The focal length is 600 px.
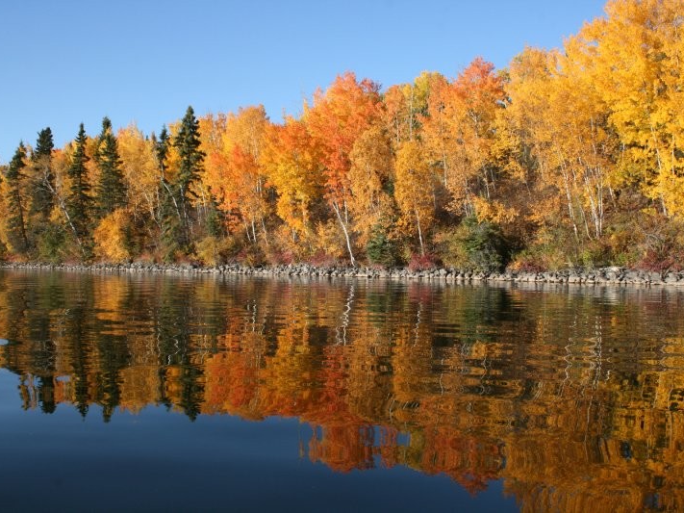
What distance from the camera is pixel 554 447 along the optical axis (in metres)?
5.40

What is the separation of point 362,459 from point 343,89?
47.3 meters

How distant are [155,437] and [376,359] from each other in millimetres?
4572

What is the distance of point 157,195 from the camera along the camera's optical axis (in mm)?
70278

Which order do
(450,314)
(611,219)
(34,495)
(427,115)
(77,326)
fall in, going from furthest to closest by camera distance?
(427,115)
(611,219)
(450,314)
(77,326)
(34,495)

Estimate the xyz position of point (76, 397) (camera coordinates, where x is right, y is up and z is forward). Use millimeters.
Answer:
(-3197, -1692, 7345)

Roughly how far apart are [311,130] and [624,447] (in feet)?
152

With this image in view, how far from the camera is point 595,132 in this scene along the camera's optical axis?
119 feet

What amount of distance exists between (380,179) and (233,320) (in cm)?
3564

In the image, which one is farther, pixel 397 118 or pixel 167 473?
pixel 397 118

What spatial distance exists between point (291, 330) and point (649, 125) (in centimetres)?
2845

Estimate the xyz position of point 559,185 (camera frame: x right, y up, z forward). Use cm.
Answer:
(1380, 452, 3787)

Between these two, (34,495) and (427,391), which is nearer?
(34,495)

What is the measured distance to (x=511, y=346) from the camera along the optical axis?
443 inches

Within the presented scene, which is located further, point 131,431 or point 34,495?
point 131,431

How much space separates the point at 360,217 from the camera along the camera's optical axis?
47.0 metres

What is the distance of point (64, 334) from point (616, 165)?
33.2m

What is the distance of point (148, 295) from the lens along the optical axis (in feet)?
77.9

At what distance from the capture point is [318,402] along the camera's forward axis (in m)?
6.99

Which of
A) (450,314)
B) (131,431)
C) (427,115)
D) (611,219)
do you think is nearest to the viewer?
(131,431)

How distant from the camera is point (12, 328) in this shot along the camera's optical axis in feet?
44.2

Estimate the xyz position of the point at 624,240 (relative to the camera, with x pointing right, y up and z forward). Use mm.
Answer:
(17080, 988, 35935)

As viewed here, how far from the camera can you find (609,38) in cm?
3336
